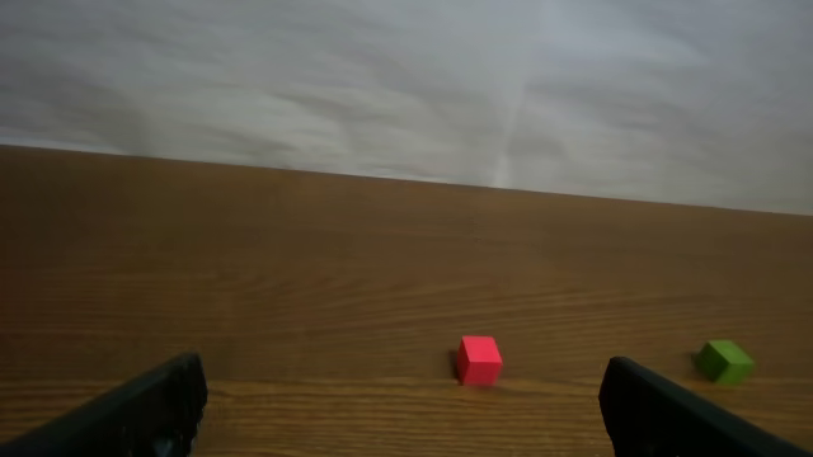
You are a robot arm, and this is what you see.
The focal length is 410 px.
> If x runs from the photo's left edge rightward, is the green cube at pixel (x=724, y=362)'s x minus the pink cube at pixel (x=479, y=359)'s x positive?
yes
> After the wrist spins the camera half a turn around its viewing axis, where would the pink cube at pixel (x=479, y=359) be relative to the green cube at pixel (x=724, y=362): right or left?
right
